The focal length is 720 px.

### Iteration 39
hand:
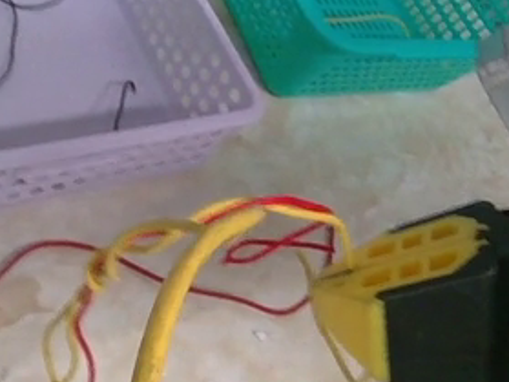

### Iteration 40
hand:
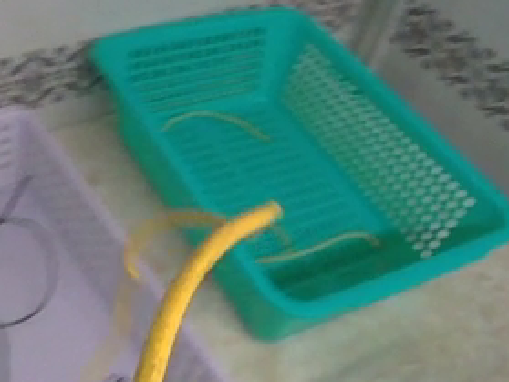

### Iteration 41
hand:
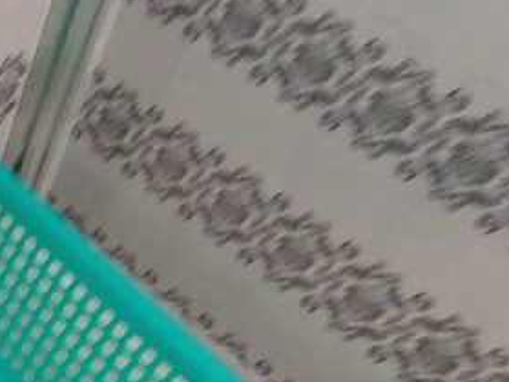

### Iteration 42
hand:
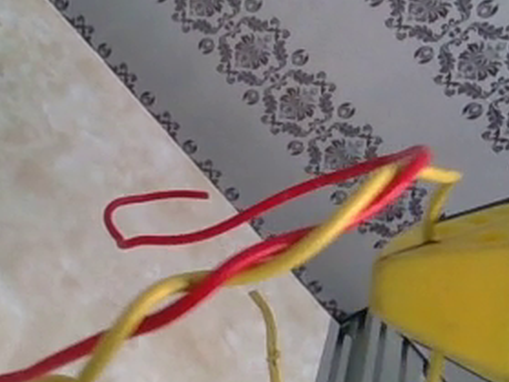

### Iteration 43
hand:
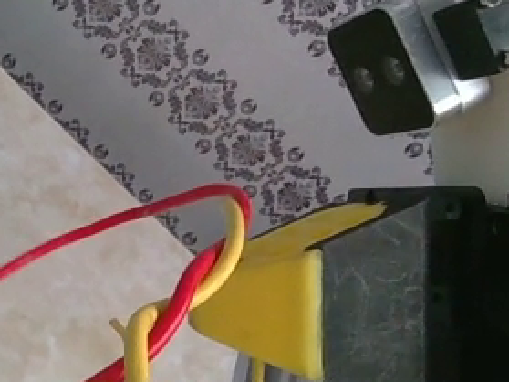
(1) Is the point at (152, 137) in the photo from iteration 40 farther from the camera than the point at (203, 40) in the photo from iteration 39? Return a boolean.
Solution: true
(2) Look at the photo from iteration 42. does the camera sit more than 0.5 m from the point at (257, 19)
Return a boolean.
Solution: true
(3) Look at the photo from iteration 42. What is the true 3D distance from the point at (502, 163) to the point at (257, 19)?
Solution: about 0.228 m
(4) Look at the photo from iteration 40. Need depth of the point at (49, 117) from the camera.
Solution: about 0.722 m
